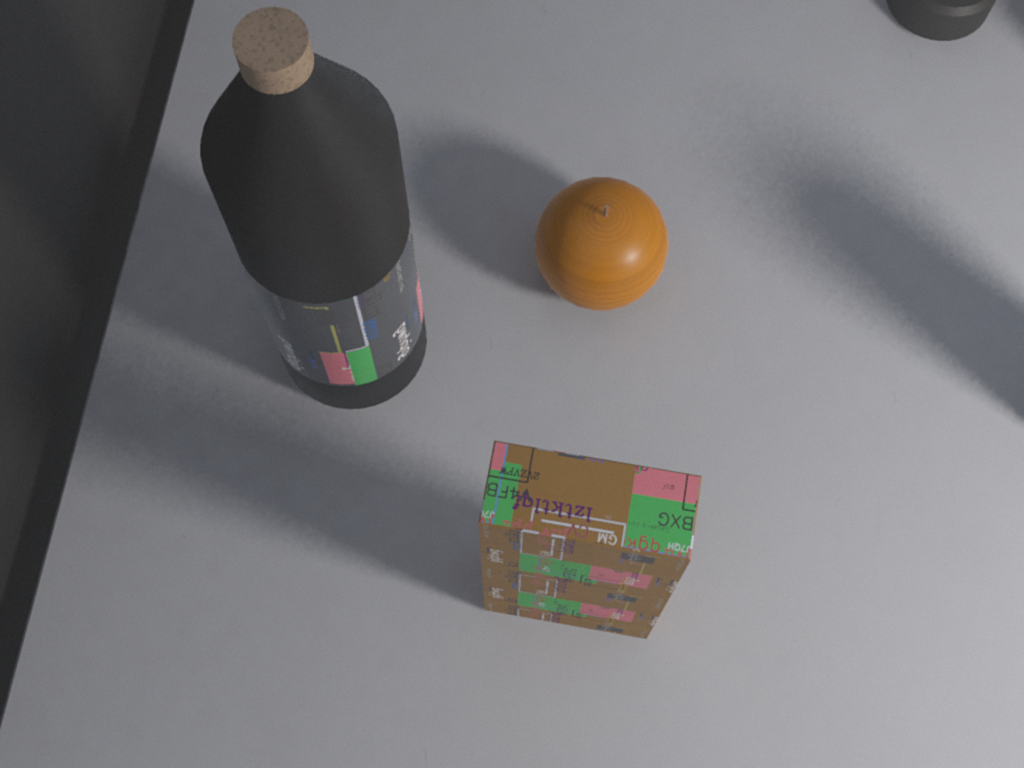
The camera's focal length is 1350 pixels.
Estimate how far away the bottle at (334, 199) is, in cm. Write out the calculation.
True size ≈ 8.6 cm
Endpoints: (233, 242), (402, 171)
Size in pixels = √((402 - 233)² + (242 - 171)²) = 183 px
Distance from the camera = focal length · true size / size in pixels = 1350 · 8.6 / 183 = 63.4 cm
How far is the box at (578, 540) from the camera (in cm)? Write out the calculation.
True size ≈ 9.2 cm
Endpoints: (478, 523), (690, 560)
Size in pixels = √((690 - 478)² + (560 - 523)²) = 215 px
Distance from the camera = focal length · true size / size in pixels = 1350 · 9.2 / 215 = 57.8 cm
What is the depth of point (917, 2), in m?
0.869
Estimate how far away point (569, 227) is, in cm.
77.1
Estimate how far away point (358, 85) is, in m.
0.586
